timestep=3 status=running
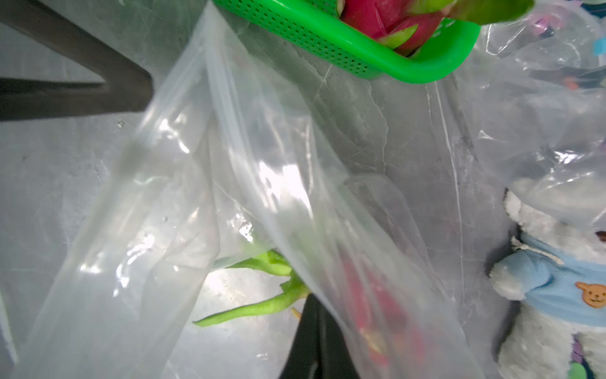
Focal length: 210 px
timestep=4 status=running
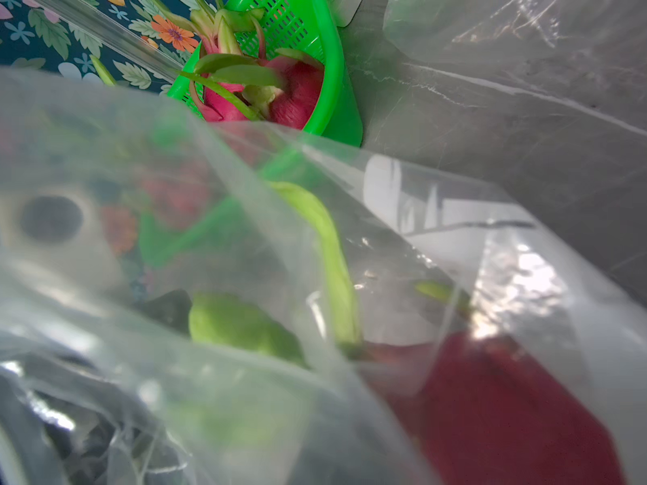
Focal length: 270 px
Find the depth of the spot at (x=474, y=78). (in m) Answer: 0.226m.
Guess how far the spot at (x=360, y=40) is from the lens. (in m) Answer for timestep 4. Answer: 0.325m.
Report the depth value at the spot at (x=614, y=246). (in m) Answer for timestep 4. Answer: 0.156m.
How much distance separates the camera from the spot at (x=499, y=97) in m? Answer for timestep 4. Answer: 0.210m.
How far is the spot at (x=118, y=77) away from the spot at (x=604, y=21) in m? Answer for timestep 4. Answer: 0.803m.
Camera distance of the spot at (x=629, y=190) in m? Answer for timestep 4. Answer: 0.156m.
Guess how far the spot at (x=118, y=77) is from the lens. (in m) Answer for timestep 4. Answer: 0.610m.
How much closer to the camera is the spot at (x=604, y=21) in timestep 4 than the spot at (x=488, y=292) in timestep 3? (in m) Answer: 0.161m.
